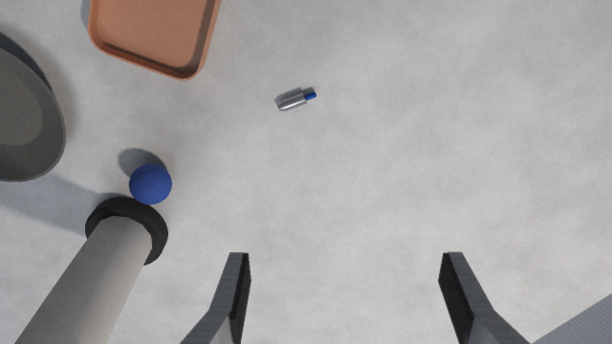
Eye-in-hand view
Give me the range from the camera to the tray seen at column 155, row 34. In m, please. Tell me briefly.
=> 0.399 m from the camera.
depth check: the plug seen at column 295, row 102 vs pixel column 399, row 278, which is farther
Tell me briefly.
=> Probably pixel column 399, row 278.
How far is the ball seen at column 150, row 184 from me, looking through this camera? In m, please. Tell me briefly.
=> It's 0.440 m away.
